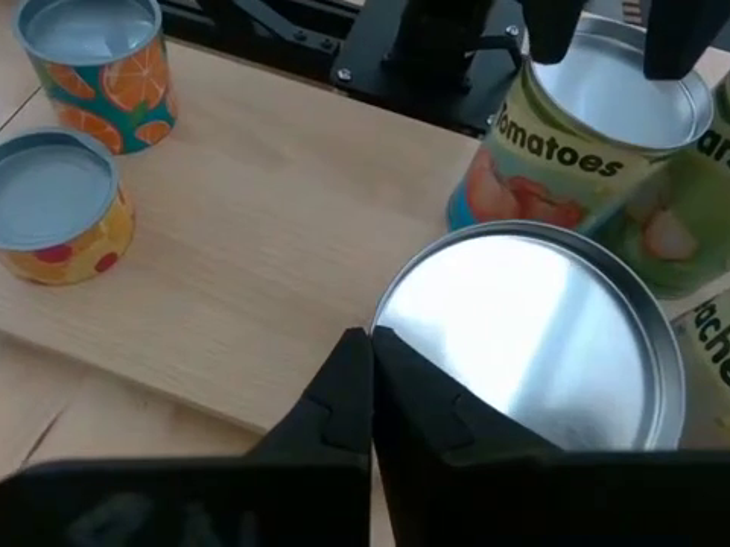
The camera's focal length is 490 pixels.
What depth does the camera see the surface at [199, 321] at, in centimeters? The camera is 21.3 cm from the surface at [199, 321].
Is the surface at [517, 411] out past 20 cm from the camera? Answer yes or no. No
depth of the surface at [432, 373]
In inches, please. About 3.2 in.
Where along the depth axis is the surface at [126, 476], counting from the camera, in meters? 0.032 m.
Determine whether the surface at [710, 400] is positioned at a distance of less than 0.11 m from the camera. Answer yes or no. No
